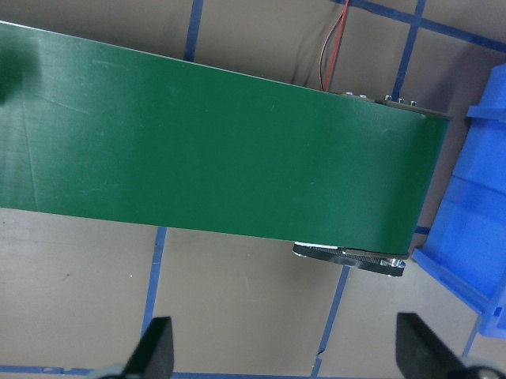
- jaw tips to the blue bin @ (462, 253) forward along the tool axis: 259 millimeters.
- the blue bin @ (462, 253) horizontal side vs hand: Right.
